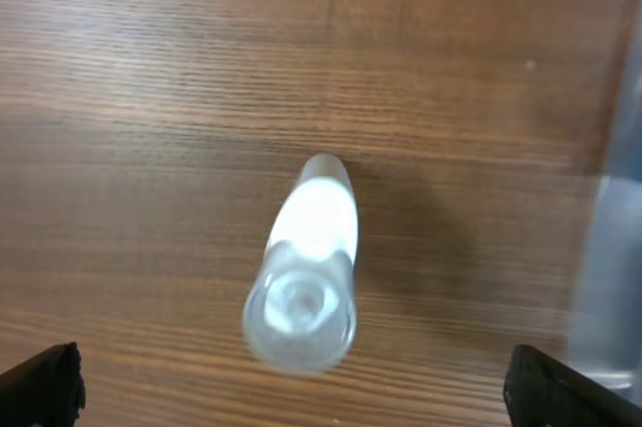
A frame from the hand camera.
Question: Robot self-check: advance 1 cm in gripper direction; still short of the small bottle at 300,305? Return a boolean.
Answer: true

